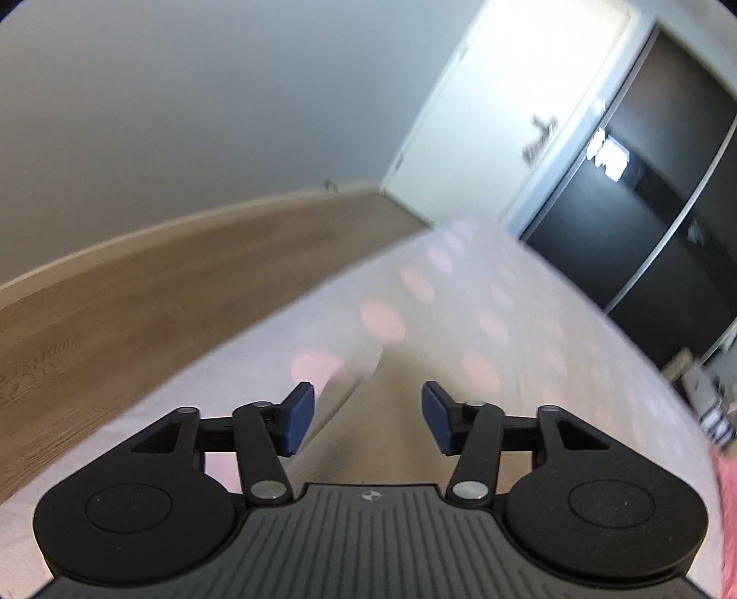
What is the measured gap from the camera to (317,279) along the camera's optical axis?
1334 millimetres

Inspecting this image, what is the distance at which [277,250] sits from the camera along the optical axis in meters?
1.35

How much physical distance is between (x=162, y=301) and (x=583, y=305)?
139.3cm

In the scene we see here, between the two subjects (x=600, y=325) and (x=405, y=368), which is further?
(x=600, y=325)

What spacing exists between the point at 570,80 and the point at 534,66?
0.761ft

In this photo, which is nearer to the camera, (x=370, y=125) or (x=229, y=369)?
(x=229, y=369)

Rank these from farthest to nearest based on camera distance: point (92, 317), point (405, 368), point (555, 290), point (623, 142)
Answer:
point (623, 142) > point (555, 290) > point (92, 317) > point (405, 368)

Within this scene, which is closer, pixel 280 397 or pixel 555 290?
pixel 280 397

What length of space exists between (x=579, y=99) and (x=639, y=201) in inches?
28.06

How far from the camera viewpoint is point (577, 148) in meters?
1.62

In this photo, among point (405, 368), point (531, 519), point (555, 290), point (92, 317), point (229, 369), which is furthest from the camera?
point (555, 290)

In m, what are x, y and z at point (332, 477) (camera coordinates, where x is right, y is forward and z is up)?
(-0.035, 0.279, -0.150)

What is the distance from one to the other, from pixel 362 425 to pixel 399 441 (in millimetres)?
43

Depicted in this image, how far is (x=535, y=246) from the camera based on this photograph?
200.6 cm

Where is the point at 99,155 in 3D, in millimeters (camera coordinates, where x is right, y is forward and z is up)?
(-735, 640, 409)

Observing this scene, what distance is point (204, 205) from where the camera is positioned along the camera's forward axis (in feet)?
3.79

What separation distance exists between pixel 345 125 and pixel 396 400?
1485 mm

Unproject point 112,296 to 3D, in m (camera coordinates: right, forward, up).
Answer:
(-0.787, 0.826, 0.036)

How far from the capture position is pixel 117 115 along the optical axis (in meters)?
0.60

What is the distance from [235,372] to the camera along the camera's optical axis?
1.019 feet

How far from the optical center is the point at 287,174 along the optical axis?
1.44 m

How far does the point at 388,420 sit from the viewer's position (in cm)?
35.6

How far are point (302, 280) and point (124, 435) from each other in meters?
1.10
